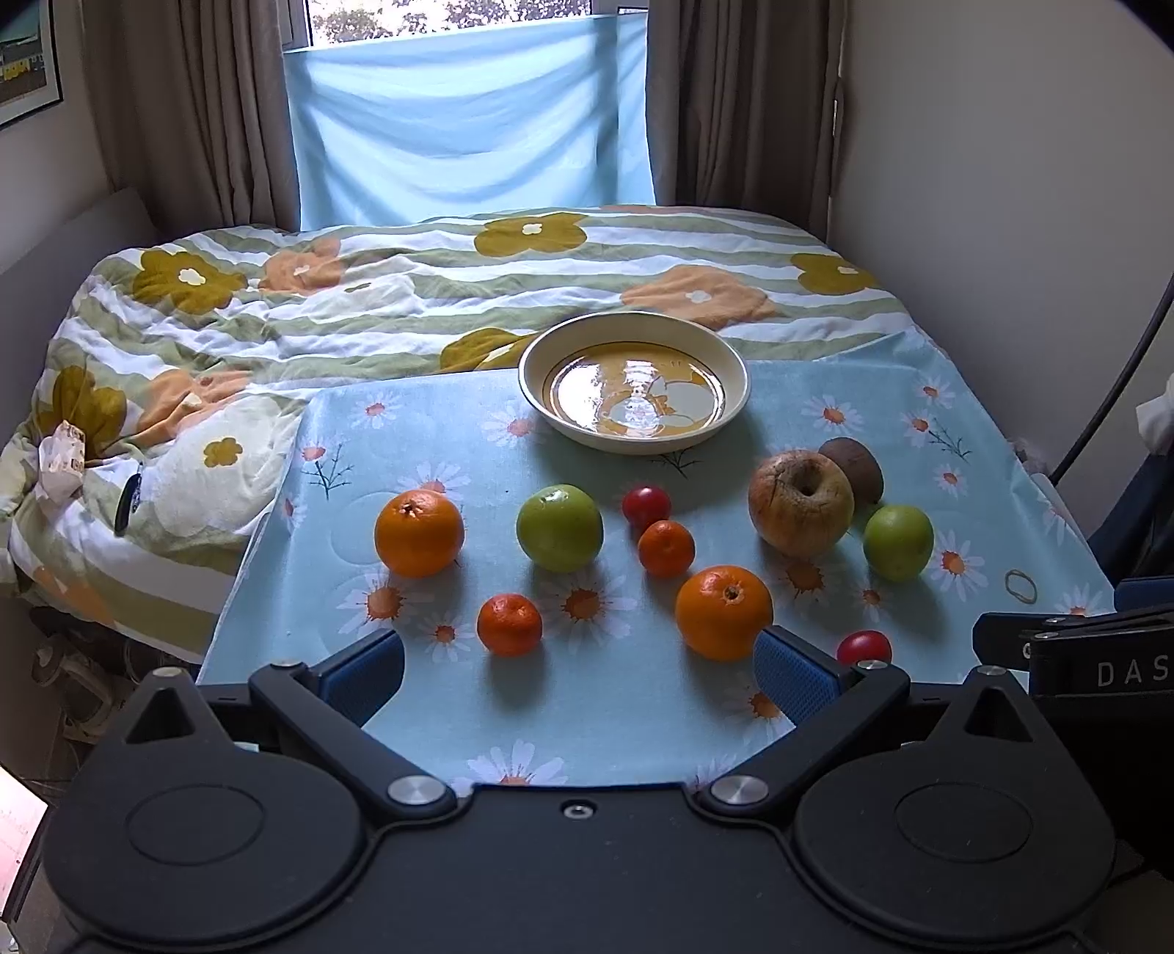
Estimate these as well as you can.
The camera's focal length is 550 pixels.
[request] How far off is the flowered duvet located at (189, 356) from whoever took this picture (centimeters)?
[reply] Approx. 90.1 centimeters.
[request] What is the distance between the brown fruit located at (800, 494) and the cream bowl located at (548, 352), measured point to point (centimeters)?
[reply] Approx. 27.5 centimeters.
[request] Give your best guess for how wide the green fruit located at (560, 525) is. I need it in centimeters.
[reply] Approx. 5.3 centimeters.
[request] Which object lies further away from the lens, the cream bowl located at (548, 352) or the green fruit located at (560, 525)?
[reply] The cream bowl.
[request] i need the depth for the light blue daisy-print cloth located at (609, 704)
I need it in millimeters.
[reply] Approx. 298 millimeters.
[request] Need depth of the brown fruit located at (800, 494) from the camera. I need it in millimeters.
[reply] Approx. 329 millimeters.
